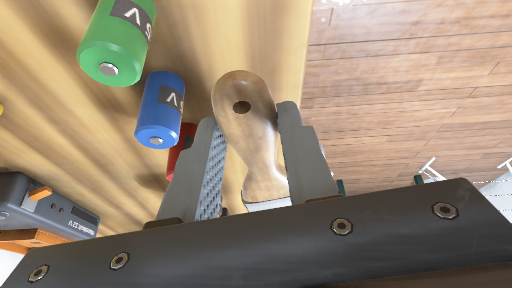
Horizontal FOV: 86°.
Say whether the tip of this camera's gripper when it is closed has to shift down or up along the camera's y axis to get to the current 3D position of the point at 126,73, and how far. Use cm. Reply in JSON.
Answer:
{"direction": "up", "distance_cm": 2.8}

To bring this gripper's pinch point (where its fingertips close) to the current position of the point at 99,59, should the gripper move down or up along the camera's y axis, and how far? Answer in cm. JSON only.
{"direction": "up", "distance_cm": 3.3}

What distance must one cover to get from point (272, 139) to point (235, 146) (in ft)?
0.069

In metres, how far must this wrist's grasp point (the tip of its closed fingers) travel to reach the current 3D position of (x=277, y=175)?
0.055

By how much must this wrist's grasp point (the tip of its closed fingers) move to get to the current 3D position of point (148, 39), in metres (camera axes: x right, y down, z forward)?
(-0.060, -0.051, 0.011)

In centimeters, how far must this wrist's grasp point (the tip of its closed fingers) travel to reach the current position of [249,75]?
3.7

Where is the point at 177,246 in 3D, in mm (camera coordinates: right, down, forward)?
(-18, 23, 63)

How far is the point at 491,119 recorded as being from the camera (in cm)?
181.4

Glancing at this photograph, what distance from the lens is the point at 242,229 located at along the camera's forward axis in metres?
0.063

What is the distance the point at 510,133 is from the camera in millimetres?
1972

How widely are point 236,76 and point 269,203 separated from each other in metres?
0.135

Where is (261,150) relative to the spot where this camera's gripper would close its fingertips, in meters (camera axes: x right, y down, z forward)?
(0.006, 0.014, 0.007)

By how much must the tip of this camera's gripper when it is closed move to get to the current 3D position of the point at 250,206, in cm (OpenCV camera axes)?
(-0.1, 6.2, 7.7)

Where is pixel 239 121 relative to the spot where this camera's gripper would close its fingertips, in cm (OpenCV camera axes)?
(-0.5, 0.0, -1.8)

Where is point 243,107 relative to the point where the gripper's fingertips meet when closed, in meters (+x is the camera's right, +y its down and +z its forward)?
(-0.003, -0.007, -0.020)

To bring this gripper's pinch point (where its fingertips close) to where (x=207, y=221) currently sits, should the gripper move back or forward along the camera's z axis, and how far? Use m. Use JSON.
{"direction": "back", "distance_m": 0.085}

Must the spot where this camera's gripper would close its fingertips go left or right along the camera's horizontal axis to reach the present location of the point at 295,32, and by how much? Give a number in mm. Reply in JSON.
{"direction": "right", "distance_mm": 32}

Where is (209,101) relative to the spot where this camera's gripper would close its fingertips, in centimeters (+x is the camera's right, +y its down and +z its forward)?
(-4.1, -2.9, 10.7)

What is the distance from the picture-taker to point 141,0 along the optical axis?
0.164m

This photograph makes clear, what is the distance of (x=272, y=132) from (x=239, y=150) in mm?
23
